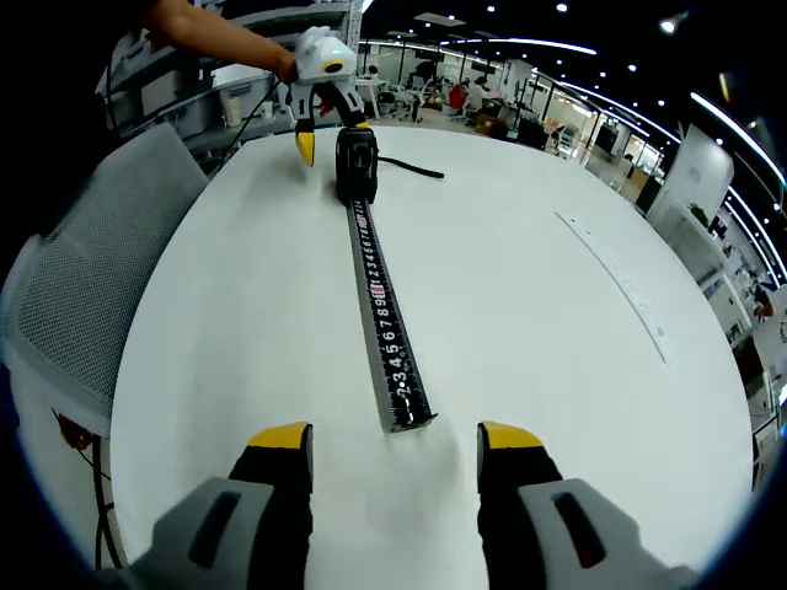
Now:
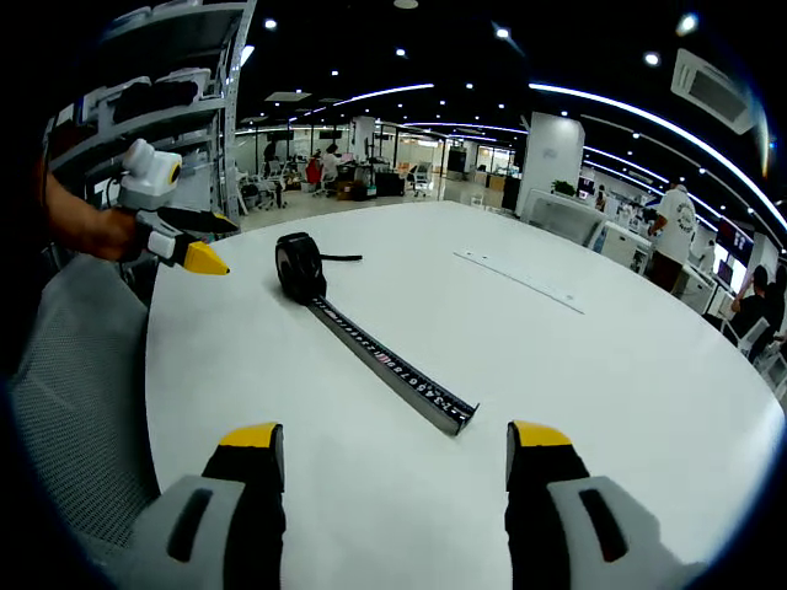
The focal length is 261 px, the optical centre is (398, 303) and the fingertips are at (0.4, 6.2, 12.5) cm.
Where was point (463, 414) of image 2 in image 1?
[415, 412]
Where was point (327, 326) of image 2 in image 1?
[350, 234]
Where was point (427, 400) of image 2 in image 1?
[384, 369]
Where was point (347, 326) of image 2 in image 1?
[368, 239]
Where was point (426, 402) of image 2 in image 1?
[381, 371]
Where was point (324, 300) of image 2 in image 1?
[366, 205]
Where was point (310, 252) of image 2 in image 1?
[361, 149]
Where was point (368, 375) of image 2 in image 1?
[351, 305]
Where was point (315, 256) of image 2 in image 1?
[367, 154]
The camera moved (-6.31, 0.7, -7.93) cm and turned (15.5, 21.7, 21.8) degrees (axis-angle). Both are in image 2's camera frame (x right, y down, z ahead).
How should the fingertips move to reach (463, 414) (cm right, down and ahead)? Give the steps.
In image 1: (415, 412)
Lens distortion: small
Corrected for the turn = (415, 412) rotated by (-15.5, -21.7, -21.8) degrees = (373, 513)
Parallax in y = 513 - 414 = 99 px
Pixels from centre = 513 - 303 = 210 px
Depth = (focal length * move down - pixels from centre * move ahead) / parallax = (261 * 0.7 - 210 * (-7.93)) / 99 = (182.7 - (-1665.3)) / 99 = 1848 / 99 = 18.7 cm
Right of the camera ≈ 5.1 cm
Down from the camera ≈ 8.7 cm
From the fingertips = (right, down, depth) - fingertips = (5.1, 8.7, 18.7) - (0.4, 6.2, 12.5) = (4.7, 2.5, 6.2) cm
Between the fingers? no
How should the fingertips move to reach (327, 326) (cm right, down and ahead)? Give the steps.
In image 1: (350, 234)
Lens distortion: small
Corrected for the turn = (350, 234) rotated by (-15.5, -21.7, -21.8) degrees = (226, 346)
Parallax in x = 226 - 327 = -101 px
Pixels from centre = 226 - 398 = -172 px
Depth = (focal length * move right - pixels from centre * move ahead) / parallax = (261 * (-6.31) - (-172) * (-7.93)) / (-101) = (-1646.91 - 1363.96) / (-101) = -3010.87 / (-101) = 29.8 cm
Right of the camera ≈ -8.3 cm
Down from the camera ≈ 2.6 cm
From the fingertips = (right, down, depth) - fingertips = (-8.3, 2.6, 29.8) - (0.4, 6.2, 12.5) = (-8.7, -3.6, 17.3) cm
Between the fingers? no
